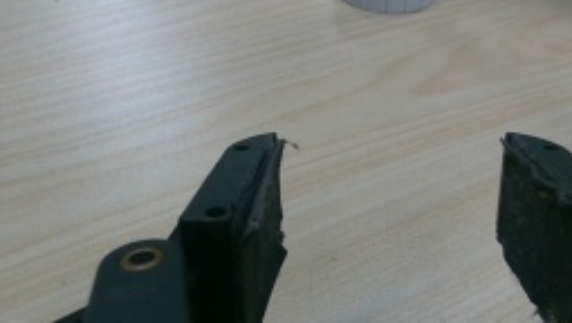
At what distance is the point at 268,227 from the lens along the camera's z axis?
3.49 inches

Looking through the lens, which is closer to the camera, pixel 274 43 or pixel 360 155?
pixel 360 155

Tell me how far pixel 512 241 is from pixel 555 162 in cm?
1.9

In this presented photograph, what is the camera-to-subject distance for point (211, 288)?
75mm

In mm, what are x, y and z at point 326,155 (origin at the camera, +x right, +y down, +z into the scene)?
(15, -2, 174)

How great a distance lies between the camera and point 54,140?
0.610 ft

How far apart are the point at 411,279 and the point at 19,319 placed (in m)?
0.103

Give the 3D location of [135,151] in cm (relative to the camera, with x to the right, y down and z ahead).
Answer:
(-5.2, -0.4, 18.0)

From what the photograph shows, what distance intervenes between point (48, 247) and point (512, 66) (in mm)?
194

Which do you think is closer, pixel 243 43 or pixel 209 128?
pixel 209 128

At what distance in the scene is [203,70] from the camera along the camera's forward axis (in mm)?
215

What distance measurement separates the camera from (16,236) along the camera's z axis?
156 millimetres

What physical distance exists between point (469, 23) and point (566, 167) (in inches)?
7.19

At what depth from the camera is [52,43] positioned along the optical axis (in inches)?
9.22

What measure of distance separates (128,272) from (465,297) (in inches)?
3.82

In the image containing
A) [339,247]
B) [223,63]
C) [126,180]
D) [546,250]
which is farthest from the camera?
[223,63]

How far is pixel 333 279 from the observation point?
0.455 feet

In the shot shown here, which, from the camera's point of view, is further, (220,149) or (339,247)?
(220,149)

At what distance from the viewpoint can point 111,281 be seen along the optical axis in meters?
0.067

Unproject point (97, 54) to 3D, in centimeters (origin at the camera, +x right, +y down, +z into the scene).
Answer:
(-8.3, -4.8, 22.7)

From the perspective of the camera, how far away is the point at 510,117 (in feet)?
0.606

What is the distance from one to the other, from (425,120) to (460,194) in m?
0.039

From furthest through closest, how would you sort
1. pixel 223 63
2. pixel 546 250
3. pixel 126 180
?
pixel 223 63
pixel 126 180
pixel 546 250
